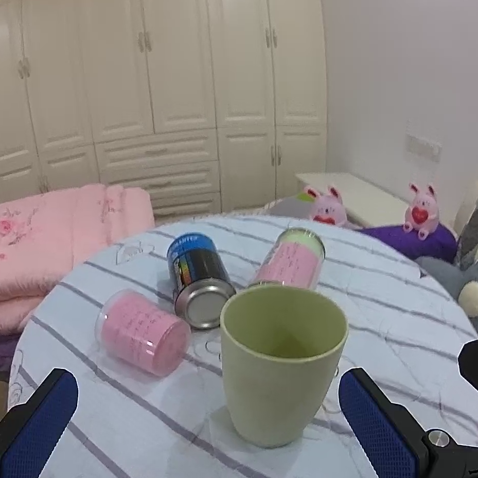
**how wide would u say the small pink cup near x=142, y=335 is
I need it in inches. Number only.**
2.2

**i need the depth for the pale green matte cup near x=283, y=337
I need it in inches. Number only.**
9.1

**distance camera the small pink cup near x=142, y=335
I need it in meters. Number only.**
0.263

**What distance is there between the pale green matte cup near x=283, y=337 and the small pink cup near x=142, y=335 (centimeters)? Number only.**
11.6

